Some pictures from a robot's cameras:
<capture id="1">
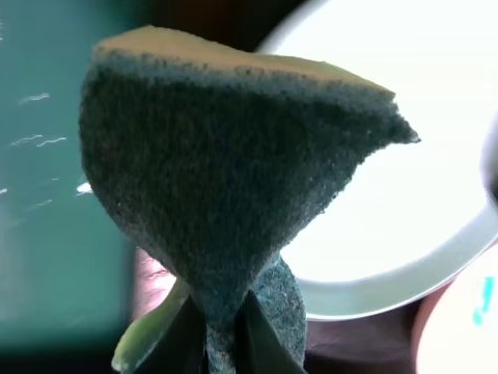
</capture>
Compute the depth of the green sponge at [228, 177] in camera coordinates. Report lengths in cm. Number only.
6.7

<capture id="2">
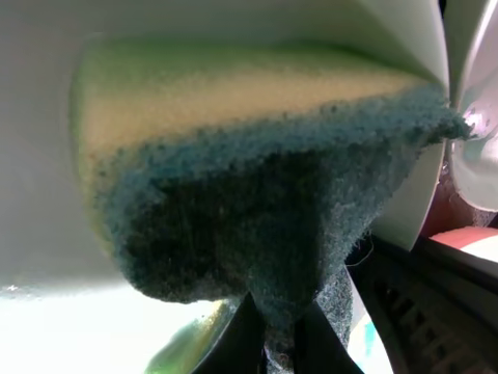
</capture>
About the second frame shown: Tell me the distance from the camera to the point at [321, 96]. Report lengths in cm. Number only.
6.0

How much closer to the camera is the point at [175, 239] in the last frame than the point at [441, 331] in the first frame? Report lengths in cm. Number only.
19.7

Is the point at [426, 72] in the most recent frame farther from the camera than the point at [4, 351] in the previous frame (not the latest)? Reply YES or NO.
NO

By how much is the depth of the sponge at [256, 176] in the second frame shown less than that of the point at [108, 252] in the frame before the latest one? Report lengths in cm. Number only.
10.6

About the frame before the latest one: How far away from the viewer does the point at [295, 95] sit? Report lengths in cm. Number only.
6.6

